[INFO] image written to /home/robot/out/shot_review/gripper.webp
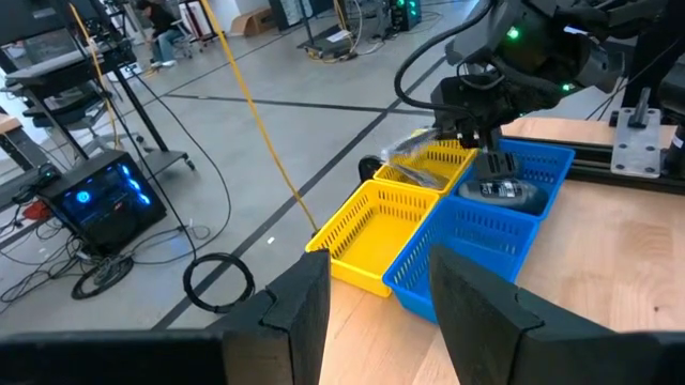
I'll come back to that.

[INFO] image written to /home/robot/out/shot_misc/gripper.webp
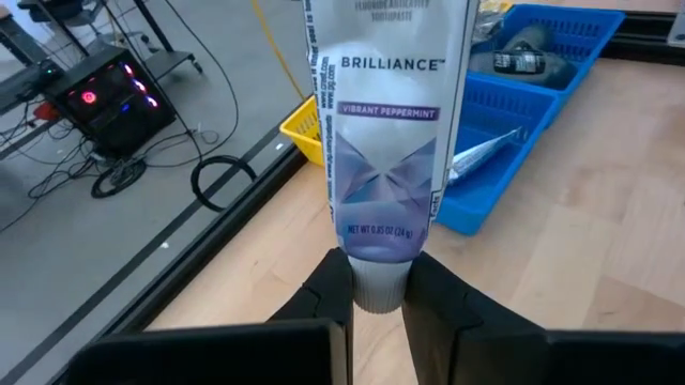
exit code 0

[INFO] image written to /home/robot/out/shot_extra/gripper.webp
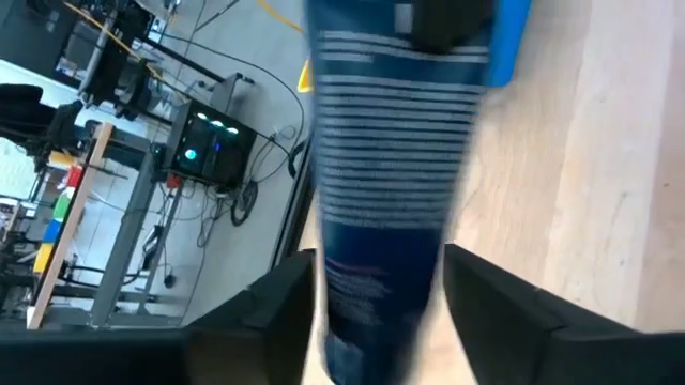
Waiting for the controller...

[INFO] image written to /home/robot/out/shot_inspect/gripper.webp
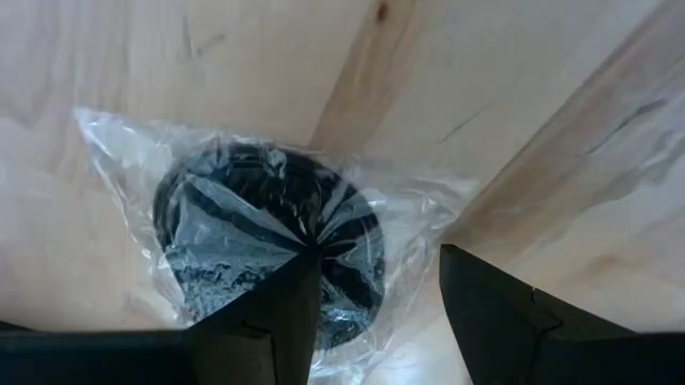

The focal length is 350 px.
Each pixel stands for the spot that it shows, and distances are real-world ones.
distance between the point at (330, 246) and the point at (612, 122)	0.08 m
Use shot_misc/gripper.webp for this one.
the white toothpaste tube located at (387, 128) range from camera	0.07 m
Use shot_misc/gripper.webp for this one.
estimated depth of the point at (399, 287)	0.09 m
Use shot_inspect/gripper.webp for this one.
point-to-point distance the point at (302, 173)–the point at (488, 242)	0.06 m
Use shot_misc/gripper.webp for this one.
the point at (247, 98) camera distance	2.14 m
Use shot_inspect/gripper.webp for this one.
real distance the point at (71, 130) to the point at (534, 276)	0.16 m
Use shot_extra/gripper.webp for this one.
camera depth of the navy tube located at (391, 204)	0.08 m
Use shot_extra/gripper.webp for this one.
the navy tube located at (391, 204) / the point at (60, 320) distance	2.73 m
